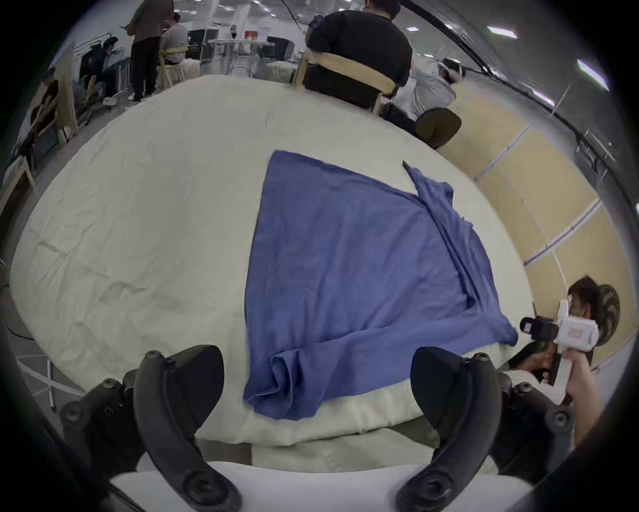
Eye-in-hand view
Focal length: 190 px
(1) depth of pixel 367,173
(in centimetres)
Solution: In this image, the depth of pixel 367,173 is roughly 36.6 centimetres.
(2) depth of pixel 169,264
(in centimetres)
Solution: In this image, the depth of pixel 169,264 is roughly 15.2 centimetres.
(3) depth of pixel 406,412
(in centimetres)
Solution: In this image, the depth of pixel 406,412 is roughly 16.0 centimetres.
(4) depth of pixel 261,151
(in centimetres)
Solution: In this image, the depth of pixel 261,151 is roughly 28.5 centimetres.
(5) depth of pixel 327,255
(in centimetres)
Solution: In this image, the depth of pixel 327,255 is roughly 22.5 centimetres.
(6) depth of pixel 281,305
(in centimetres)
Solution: In this image, the depth of pixel 281,305 is roughly 17.7 centimetres.
